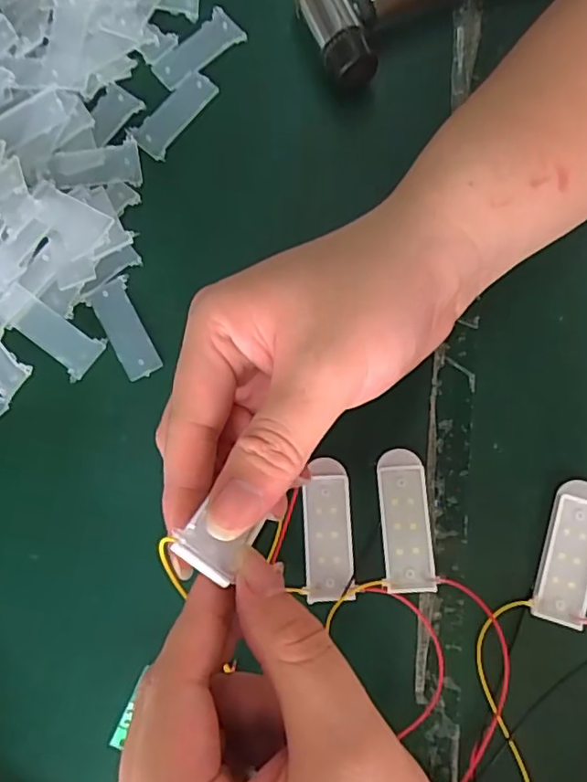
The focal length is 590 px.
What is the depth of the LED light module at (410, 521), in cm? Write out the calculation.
Edge pixels: (397, 448), (412, 593)
Physical span ~ 6.1 cm
Span in the image = sqrt((412 - 397)**2 + (593 - 448)**2) = 146 px
Depth = focal length * physical span / span in the image = 590 * 6.1 / 146 = 24.7 cm
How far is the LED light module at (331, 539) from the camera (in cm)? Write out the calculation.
Edge pixels: (325, 457), (332, 602)
Physical span ~ 6.1 cm
Span in the image = sqrt((332 - 325)**2 + (602 - 457)**2) = 145 px
Depth = focal length * physical span / span in the image = 590 * 6.1 / 145 = 24.8 cm
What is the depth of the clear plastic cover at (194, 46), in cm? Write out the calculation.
Edge pixels: (163, 85), (232, 20)
Physical span ~ 4.7 cm
Span in the image = sqrt((232 - 163)**2 + (85 - 20)**2) = 95 px
Depth = focal length * physical span / span in the image = 590 * 4.7 / 95 = 29.2 cm
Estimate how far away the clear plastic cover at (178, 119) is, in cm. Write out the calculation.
Edge pixels: (211, 81), (142, 150)
Physical span ~ 4.8 cm
Span in the image = sqrt((211 - 142)**2 + (150 - 81)**2) = 98 px
Depth = focal length * physical span / span in the image = 590 * 4.8 / 98 = 28.9 cm
